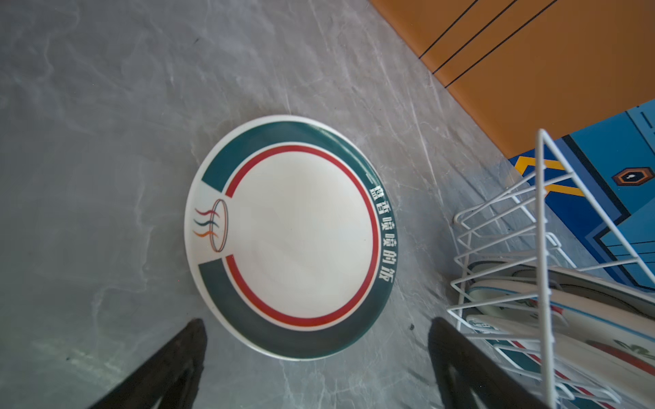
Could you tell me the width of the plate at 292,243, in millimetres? 176 millimeters.
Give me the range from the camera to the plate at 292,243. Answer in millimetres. 186 millimeters.
